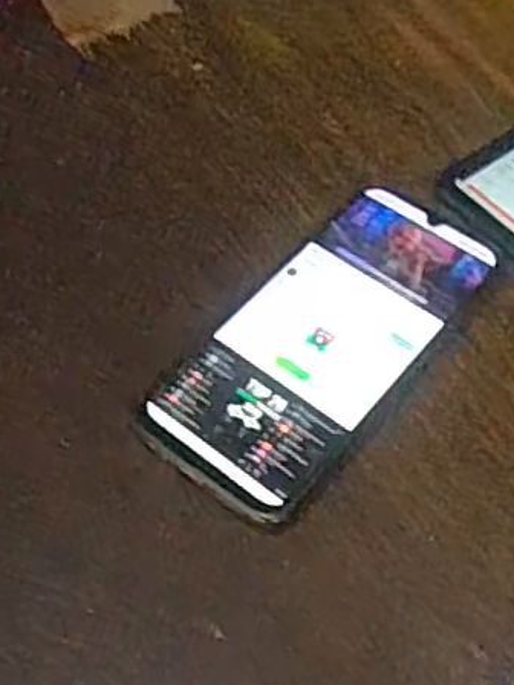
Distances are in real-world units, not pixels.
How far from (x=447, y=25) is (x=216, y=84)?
0.135m

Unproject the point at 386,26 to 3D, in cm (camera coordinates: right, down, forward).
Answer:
(7.3, -17.8, 51.1)

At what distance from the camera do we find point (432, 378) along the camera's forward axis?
0.381 meters

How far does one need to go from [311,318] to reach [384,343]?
0.108 feet

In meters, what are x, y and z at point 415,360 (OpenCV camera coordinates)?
(0.066, 0.007, 0.380)

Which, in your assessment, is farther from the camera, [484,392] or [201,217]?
[201,217]

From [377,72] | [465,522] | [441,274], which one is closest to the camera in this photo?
[465,522]

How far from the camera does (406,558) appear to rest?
1.123ft

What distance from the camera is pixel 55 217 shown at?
0.445 meters

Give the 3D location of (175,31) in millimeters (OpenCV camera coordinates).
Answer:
(-46, -178, 521)

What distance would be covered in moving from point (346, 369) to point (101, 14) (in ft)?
0.914

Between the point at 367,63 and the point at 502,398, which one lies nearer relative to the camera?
the point at 502,398

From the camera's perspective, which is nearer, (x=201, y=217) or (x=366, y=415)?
(x=366, y=415)

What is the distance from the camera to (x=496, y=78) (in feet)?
1.594

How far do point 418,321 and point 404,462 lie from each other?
0.209 feet

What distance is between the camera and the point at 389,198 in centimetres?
42.9

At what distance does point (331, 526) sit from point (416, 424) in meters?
0.057

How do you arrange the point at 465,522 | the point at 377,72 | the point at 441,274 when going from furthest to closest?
the point at 377,72
the point at 441,274
the point at 465,522

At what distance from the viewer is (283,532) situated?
0.344 meters

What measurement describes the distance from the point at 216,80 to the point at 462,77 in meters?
0.133

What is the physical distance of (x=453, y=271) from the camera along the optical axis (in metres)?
0.406

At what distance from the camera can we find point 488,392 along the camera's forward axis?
0.379m

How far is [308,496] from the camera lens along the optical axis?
352mm
